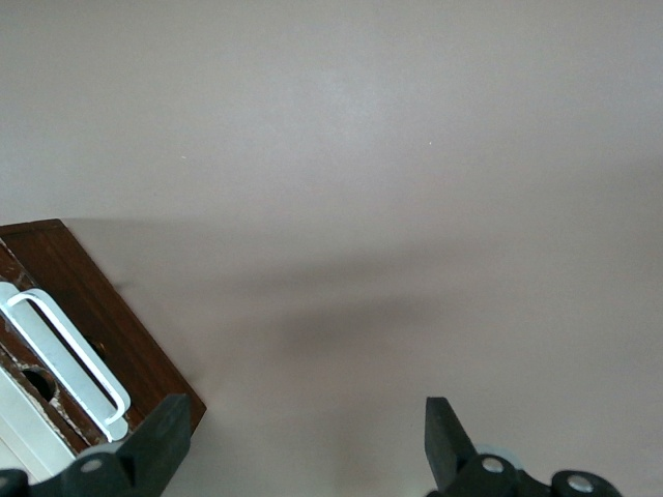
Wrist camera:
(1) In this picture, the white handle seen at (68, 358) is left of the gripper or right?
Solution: left
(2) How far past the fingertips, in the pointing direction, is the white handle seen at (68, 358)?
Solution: approximately 10.2 in
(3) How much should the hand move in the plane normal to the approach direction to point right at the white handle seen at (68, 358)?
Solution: left 10.9 in / down 4.2 in
